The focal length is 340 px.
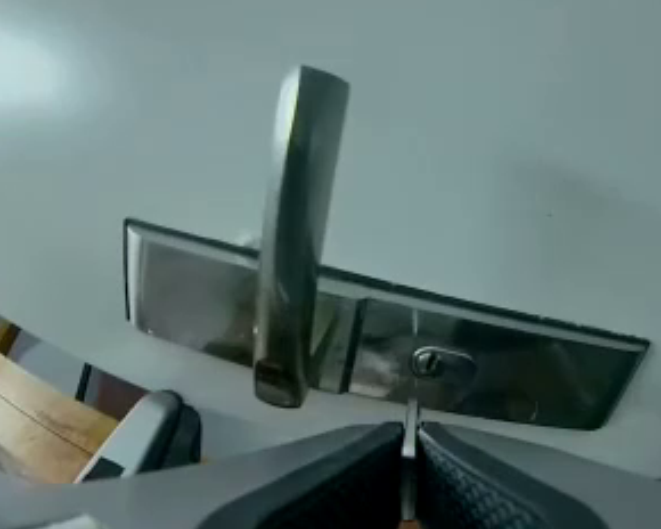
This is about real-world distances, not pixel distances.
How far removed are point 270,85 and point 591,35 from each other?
6.22 inches

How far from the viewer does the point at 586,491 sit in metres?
0.051

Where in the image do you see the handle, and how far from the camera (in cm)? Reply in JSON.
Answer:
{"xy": [297, 220], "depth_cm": 10.6}

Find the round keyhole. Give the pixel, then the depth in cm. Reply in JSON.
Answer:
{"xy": [429, 359], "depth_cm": 18.3}

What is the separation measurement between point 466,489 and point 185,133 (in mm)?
200

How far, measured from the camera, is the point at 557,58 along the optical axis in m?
0.121

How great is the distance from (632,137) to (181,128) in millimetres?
235

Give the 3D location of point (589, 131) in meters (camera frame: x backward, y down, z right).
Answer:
(-0.127, -0.066, 0.120)

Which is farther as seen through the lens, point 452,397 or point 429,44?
point 452,397

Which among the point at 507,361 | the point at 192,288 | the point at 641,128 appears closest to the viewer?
the point at 641,128

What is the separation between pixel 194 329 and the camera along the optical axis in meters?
0.213

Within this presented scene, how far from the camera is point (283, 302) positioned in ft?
0.388

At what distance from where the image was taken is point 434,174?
15.4 centimetres

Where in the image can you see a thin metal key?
(409, 438)

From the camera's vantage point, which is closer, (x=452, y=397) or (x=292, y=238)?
(x=292, y=238)

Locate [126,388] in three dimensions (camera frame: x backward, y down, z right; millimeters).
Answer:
(-256, 93, -161)

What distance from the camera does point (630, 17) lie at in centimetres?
10.2

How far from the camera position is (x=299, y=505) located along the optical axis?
6.6 centimetres

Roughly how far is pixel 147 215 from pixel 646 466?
395mm

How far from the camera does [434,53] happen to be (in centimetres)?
13.8
